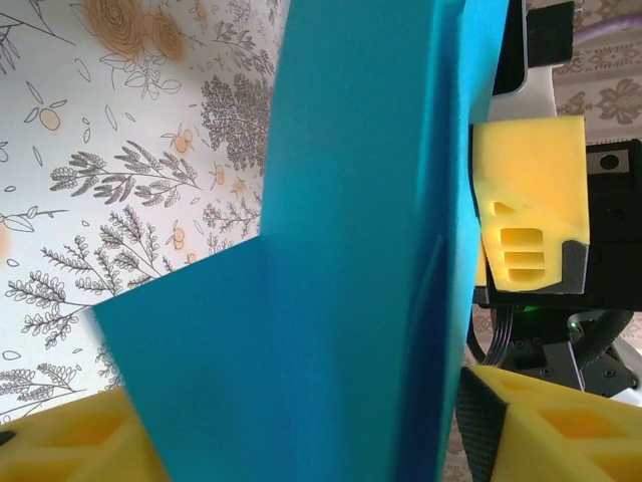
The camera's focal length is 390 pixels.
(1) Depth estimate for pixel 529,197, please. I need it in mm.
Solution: 90 millimeters
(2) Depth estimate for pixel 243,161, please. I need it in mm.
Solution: 336 millimeters
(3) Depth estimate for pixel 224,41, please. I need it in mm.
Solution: 312 millimeters
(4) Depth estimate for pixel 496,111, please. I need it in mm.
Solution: 164 millimeters
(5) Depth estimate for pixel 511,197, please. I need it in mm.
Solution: 90 millimeters
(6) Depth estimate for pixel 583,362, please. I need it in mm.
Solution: 219 millimeters
